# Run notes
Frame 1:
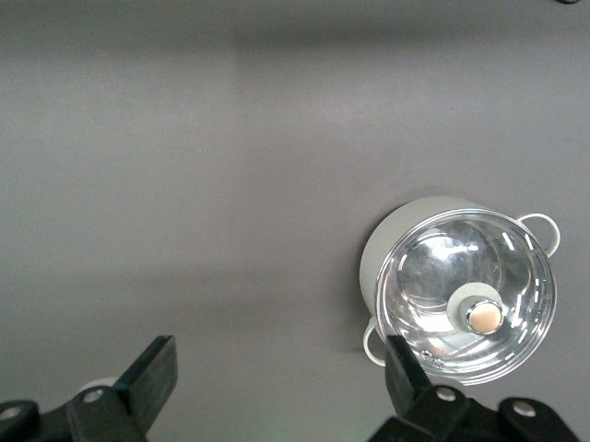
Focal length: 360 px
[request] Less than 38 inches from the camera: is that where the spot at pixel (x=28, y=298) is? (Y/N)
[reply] Y
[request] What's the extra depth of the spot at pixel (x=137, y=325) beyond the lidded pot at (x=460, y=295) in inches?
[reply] That's about 6.8 inches.
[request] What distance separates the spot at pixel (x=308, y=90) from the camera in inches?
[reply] Depth: 21.7 inches.
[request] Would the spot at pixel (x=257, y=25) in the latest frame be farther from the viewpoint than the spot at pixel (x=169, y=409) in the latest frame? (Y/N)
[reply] N
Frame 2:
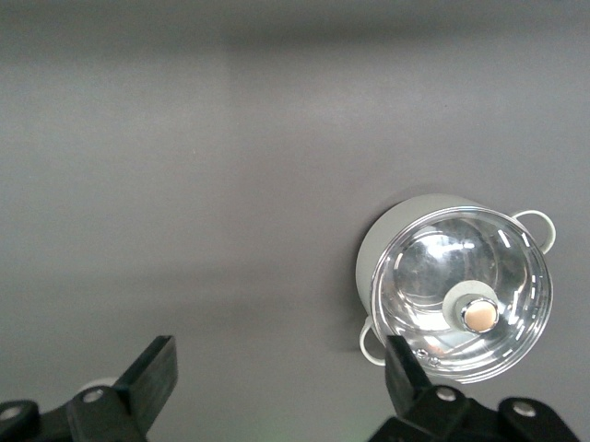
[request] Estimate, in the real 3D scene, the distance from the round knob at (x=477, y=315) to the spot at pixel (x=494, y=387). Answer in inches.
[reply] 12.9 inches
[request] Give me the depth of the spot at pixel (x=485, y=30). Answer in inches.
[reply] 21.0 inches, roughly.
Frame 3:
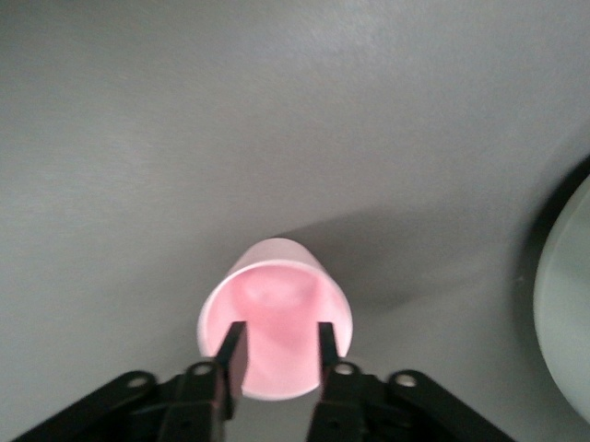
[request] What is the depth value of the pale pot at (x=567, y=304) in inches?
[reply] It's roughly 8.0 inches from the lens.
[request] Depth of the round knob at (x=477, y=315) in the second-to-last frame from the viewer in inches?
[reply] Its depth is about 16.5 inches.
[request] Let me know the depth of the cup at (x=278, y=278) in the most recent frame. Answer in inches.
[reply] 9.0 inches.
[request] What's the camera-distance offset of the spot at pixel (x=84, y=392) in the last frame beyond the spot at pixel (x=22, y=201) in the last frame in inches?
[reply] That's about 1.5 inches.
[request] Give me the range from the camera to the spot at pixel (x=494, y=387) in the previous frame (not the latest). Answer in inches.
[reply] That's 25.3 inches.
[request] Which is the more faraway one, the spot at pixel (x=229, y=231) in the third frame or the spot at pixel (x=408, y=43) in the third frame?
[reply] The spot at pixel (x=229, y=231) in the third frame is deeper.
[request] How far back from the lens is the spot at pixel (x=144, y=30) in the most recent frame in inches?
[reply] Looks like 8.6 inches.
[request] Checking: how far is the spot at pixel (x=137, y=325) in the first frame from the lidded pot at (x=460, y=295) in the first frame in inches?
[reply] About 20.6 inches, straight-line.
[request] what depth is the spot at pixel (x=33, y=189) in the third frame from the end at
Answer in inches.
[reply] About 22.8 inches from the camera.
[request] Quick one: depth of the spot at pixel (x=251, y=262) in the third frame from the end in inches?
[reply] 23.7 inches or so.
